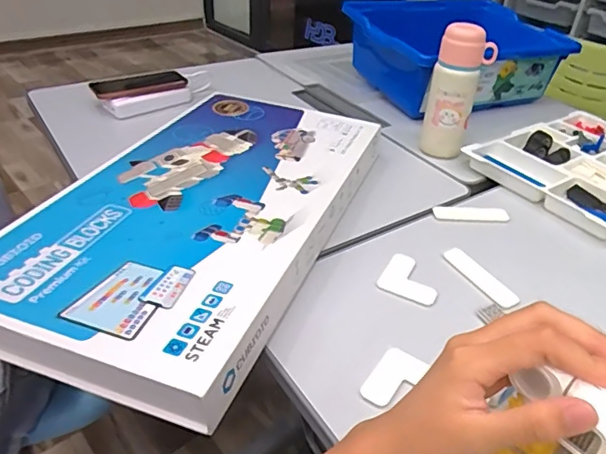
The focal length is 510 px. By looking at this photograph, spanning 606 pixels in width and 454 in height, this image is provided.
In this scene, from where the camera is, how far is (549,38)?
1034 millimetres

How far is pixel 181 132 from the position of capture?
745mm

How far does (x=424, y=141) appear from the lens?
2.805 feet

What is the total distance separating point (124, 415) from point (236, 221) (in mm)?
652

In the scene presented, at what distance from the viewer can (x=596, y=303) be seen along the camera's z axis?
0.561 m

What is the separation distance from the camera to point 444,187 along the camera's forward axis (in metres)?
0.753

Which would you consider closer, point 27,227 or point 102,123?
point 27,227

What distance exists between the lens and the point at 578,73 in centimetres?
141.2

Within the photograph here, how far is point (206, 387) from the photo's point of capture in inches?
15.68

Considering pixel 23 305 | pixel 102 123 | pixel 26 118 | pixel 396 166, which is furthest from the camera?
pixel 26 118

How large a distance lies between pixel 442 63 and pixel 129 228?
0.533 m

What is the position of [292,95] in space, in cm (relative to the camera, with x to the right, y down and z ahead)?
(-2.0, -26.7, 102.8)

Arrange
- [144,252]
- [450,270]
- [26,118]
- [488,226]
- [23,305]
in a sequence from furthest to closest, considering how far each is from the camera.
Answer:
[26,118], [488,226], [450,270], [144,252], [23,305]

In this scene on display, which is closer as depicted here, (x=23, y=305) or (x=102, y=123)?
(x=23, y=305)

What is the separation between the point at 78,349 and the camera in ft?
1.405

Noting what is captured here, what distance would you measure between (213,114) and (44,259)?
365 millimetres

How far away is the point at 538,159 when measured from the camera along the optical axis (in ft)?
2.651

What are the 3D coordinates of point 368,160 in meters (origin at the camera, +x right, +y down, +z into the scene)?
(0.105, -0.106, 0.799)

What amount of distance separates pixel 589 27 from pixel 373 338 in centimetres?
220.4

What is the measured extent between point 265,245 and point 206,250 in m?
0.061

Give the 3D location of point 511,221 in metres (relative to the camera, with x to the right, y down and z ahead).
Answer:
(0.295, -0.008, 0.701)

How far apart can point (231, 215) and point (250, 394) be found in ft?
2.329

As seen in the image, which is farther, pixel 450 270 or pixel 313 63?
pixel 313 63
